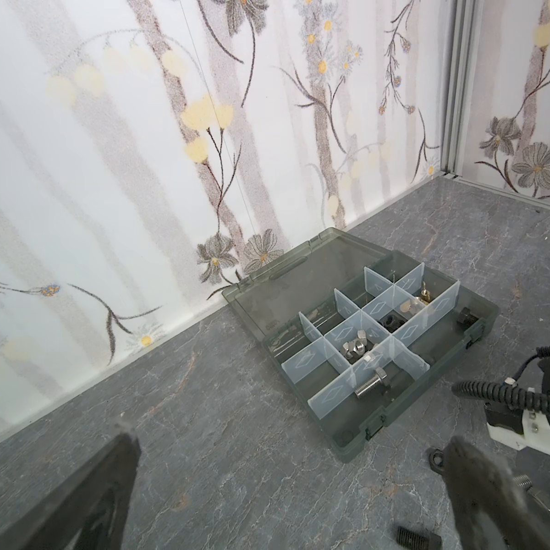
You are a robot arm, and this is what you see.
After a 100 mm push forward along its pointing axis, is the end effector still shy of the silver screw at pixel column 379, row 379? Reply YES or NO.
YES.

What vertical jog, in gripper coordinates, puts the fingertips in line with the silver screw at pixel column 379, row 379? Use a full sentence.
In the tool frame, the vertical correction needed to align with the silver screw at pixel column 379, row 379 is 224 mm down.

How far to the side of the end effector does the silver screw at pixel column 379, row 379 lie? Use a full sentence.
The lateral shift required before the jaws line up with the silver screw at pixel column 379, row 379 is 126 mm to the right.

